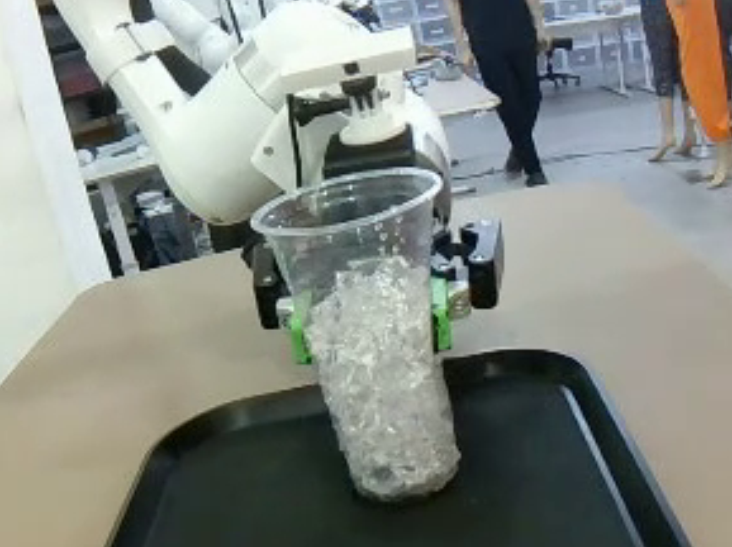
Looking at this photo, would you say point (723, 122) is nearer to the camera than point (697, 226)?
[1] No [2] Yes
[1]

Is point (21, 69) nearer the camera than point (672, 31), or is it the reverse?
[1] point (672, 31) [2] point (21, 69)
[2]

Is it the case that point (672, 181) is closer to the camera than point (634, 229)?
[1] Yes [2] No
[2]

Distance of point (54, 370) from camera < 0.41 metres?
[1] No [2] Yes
[1]

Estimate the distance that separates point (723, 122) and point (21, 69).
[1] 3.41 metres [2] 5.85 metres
[1]

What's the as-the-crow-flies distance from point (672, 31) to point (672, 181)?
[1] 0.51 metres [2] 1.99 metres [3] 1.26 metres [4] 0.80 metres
[4]

